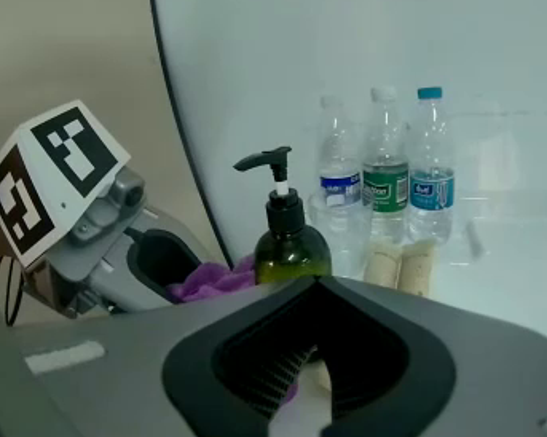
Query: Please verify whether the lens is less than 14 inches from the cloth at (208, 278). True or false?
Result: true
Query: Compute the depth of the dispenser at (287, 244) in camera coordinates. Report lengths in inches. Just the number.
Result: 6.9
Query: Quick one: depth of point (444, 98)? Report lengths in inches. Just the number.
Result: 10.8
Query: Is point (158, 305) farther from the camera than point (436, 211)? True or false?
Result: false
